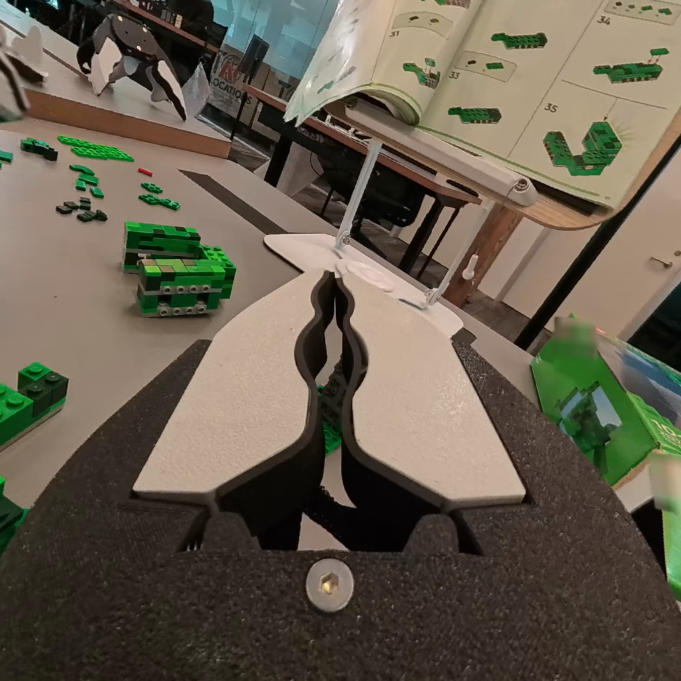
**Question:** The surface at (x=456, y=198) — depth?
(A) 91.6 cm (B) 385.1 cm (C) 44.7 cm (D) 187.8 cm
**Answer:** D

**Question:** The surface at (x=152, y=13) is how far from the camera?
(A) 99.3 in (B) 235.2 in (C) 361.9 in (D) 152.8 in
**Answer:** A

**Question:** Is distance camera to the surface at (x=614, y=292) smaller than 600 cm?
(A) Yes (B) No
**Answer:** A

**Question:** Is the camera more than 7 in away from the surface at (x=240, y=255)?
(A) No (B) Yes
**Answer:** B

